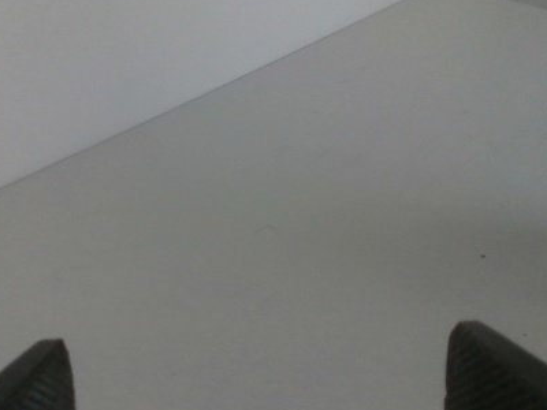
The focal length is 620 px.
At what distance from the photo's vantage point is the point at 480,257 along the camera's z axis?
0.434 meters

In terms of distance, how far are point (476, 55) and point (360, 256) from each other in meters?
0.331

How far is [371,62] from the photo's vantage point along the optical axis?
67.9cm

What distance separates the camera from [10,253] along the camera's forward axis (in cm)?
48.7

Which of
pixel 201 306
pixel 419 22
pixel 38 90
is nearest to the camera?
pixel 201 306

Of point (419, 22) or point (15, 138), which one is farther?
point (419, 22)

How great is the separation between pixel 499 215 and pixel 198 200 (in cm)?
23.5

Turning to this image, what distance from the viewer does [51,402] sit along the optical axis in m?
0.102

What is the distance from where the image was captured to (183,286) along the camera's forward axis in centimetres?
43.9

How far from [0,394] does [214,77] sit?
0.589 meters

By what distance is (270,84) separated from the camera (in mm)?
662

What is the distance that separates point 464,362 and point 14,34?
49.3 cm

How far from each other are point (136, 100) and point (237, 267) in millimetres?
241

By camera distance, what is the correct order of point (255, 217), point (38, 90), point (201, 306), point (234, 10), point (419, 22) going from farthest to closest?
point (419, 22) → point (234, 10) → point (38, 90) → point (255, 217) → point (201, 306)

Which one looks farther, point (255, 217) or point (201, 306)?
point (255, 217)

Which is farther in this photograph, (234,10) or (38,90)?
(234,10)

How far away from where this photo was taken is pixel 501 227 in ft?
1.494

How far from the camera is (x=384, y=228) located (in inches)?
18.35

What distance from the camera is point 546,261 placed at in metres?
0.424

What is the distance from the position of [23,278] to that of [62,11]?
226mm

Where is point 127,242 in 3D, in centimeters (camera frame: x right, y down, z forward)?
(-11.4, 3.0, 48.2)

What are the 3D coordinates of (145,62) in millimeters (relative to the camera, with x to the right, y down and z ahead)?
(-123, -137, 594)

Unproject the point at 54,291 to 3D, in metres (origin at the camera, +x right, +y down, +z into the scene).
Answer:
(-0.160, 0.064, 0.447)
